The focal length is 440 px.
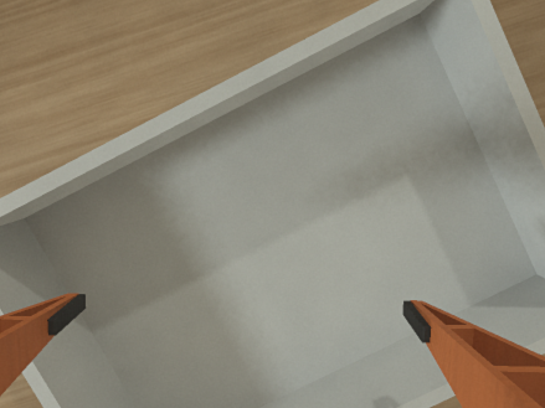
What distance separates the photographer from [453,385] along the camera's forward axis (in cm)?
11.2

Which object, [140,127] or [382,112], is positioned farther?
[382,112]

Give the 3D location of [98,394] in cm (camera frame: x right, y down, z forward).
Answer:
(-7.9, 8.7, 20.1)

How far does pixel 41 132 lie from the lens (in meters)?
0.207

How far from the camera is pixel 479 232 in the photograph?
210mm

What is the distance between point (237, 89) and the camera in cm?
15.8

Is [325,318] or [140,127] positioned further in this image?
[325,318]

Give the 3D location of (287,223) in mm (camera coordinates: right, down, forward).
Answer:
(7, 9, 210)

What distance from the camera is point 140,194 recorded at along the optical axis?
0.208 m

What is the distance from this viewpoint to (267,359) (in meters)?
0.220

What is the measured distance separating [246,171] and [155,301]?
0.078 m

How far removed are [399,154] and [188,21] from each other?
11.6 centimetres

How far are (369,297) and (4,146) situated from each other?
19.0 cm

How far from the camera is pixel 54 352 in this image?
0.612 ft

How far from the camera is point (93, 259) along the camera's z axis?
0.213 m

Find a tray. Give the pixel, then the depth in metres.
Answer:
(299, 232), 0.210 metres

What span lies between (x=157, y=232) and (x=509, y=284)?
0.571 ft
